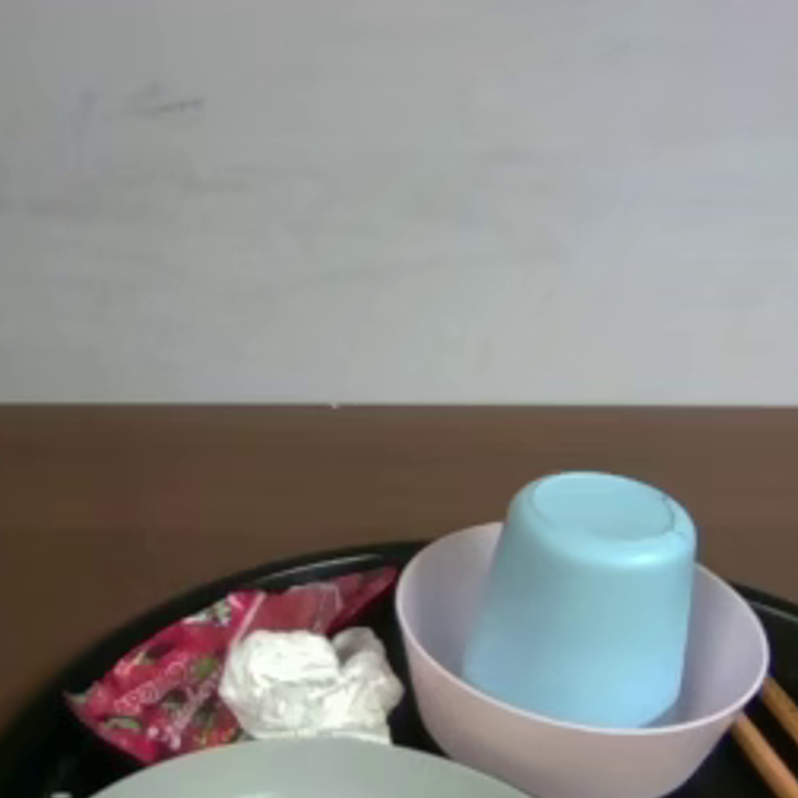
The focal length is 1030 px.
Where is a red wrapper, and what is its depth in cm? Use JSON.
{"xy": [153, 710], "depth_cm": 36.0}
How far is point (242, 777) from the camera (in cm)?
32.4
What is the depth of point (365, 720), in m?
0.345
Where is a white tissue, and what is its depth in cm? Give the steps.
Position in the image: (308, 685)
Opposite edges: (223, 680), (400, 684)
Apparent span = √((400 - 223)² + (684 - 680)²) = 177 px
True span ≈ 6.1 cm
Distance from the camera = focal length · true span / apparent span = 1030 · 6.1 / 177 = 35.5 cm
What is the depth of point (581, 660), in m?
0.323
